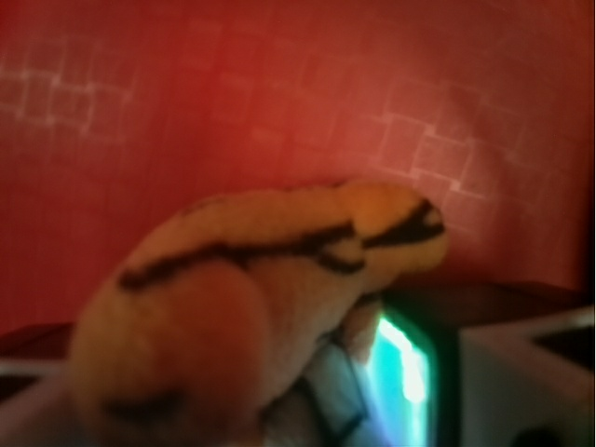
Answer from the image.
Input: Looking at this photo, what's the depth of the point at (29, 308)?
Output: 7.7 cm
